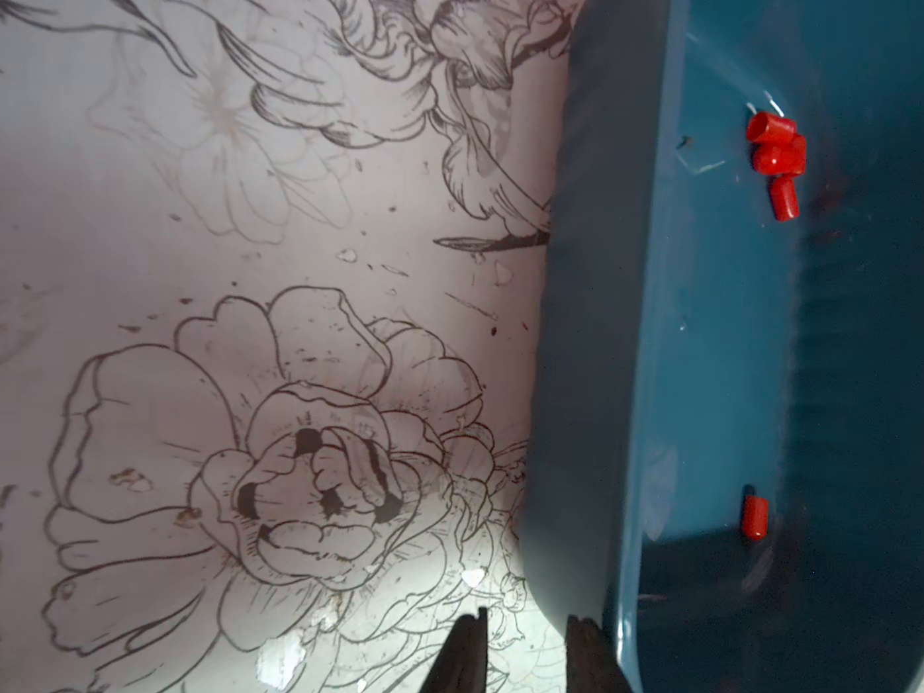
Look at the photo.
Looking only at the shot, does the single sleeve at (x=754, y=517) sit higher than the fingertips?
Yes.
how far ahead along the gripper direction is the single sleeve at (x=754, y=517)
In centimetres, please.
9.1cm.
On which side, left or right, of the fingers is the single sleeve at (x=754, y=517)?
Right.
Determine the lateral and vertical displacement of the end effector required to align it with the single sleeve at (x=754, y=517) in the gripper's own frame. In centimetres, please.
10.2cm to the right, then 4.9cm down.
